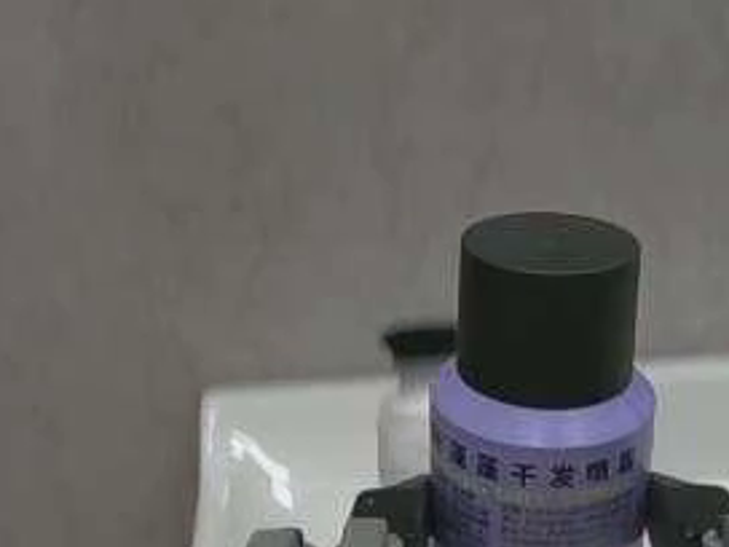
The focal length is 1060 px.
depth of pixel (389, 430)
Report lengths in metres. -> 0.371
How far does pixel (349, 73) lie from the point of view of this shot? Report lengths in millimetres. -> 530
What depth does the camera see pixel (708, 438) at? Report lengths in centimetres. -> 55.7
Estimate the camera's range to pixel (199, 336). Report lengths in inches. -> 21.9
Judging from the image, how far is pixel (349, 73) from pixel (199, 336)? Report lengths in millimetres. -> 155
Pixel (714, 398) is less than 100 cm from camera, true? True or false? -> true
